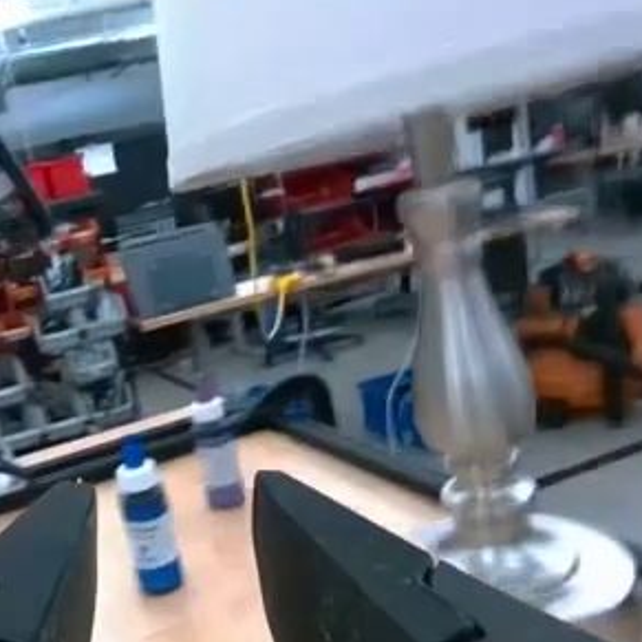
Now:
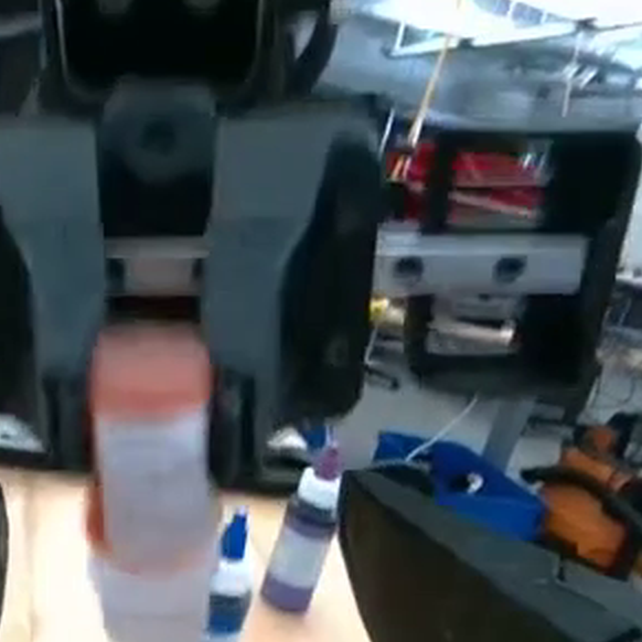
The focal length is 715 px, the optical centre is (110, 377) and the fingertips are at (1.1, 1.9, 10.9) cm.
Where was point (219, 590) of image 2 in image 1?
[124, 490]
